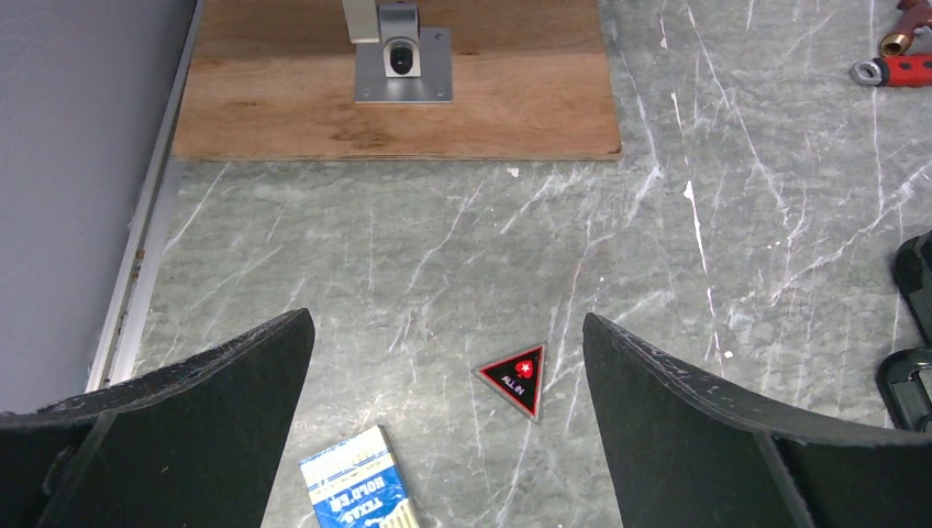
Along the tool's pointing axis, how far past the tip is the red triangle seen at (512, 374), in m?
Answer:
0.101 m
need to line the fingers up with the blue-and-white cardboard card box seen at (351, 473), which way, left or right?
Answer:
left
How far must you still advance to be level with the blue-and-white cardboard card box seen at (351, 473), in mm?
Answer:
22 mm
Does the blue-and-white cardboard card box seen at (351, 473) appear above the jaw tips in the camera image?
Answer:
no
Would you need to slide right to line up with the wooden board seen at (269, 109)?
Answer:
no
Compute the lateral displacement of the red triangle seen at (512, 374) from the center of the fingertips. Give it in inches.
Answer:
right: 1.8 in
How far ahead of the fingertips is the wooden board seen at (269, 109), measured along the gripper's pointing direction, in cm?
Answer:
33.8 cm
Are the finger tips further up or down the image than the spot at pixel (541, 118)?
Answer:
down
